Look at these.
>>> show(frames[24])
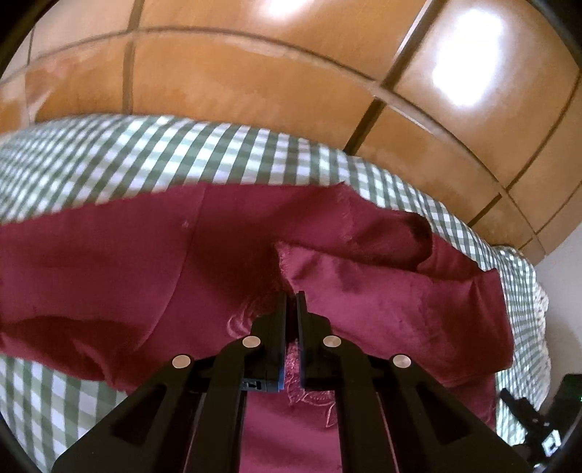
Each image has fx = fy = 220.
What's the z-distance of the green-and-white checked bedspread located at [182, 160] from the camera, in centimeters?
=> Somewhere near 21.9cm.
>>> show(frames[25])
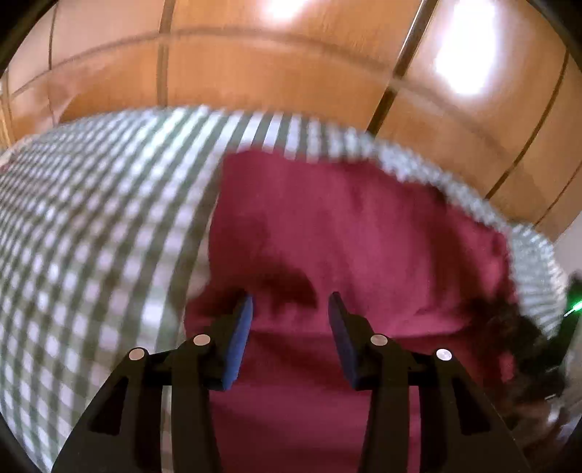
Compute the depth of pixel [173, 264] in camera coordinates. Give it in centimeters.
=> 15.7cm.
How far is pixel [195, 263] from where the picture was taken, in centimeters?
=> Pixel [195, 263] sits about 16.4cm away.
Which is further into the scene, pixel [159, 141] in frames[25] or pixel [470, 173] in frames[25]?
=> I'd go with pixel [470, 173] in frames[25].
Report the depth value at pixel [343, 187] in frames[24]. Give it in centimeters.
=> It's 23.5cm away.
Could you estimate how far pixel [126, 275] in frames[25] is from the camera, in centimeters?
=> 13.9cm from the camera.
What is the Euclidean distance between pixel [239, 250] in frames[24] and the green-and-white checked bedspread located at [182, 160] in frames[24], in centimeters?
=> roughly 13.8cm
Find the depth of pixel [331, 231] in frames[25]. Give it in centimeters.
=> That's 15.7cm.
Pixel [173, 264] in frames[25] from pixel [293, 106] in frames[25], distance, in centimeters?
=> Around 31.6cm, point to point.
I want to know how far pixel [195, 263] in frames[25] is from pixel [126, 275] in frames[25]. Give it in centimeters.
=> My estimate is 5.9cm.
